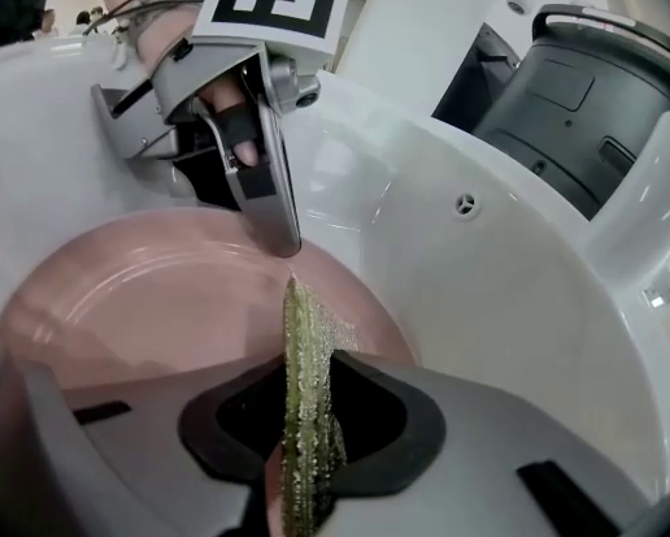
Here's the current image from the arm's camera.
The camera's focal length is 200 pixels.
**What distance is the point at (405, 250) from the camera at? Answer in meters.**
Roughly 0.184 m from the viewpoint.

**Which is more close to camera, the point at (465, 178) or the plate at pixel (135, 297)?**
The plate at pixel (135, 297) is nearer.

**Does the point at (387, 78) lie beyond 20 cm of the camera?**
Yes

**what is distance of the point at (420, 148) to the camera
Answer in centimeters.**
Depth: 19.8 cm.

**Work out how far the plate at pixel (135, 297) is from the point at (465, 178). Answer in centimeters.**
About 26.2 cm.

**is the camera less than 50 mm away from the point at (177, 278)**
No

